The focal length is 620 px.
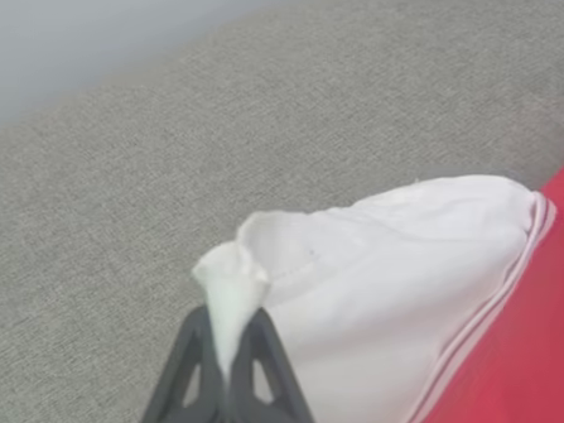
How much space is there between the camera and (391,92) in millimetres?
379

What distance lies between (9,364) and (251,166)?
158 millimetres

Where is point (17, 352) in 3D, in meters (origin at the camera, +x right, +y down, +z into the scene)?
(-0.118, 0.063, 0.267)

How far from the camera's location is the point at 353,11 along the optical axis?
450 mm

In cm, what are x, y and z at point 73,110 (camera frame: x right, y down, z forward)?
(-13.1, -6.4, 39.4)

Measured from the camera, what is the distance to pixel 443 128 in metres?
0.356

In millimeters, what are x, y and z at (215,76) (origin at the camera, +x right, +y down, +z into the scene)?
(-43, -86, 404)

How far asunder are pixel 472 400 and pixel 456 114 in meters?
0.175

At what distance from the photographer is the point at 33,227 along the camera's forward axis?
31.7cm

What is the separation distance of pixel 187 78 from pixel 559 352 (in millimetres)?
271

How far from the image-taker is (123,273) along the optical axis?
11.58 inches

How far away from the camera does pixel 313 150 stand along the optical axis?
1.138ft

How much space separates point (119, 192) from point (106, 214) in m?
0.016

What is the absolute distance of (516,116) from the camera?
1.190ft

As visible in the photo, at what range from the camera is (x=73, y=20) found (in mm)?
551

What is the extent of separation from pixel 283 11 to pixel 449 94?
0.148 metres

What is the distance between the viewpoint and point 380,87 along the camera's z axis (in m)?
0.383

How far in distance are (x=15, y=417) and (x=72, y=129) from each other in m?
0.189
